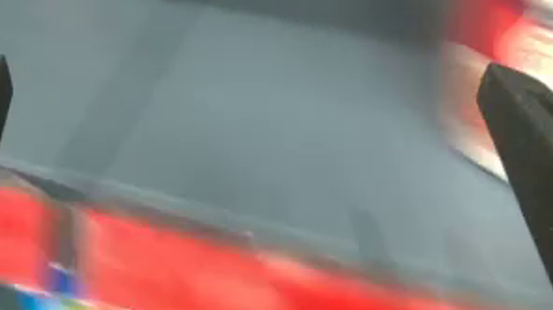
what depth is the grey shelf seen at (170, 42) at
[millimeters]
The camera is 296 millimeters from the grey shelf seen at (170, 42).

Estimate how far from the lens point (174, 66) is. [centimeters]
28.5 centimeters, roughly.

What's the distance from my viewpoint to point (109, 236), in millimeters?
The depth is 240 millimeters.

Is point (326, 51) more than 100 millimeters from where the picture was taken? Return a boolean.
true

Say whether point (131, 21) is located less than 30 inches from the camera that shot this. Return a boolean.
true

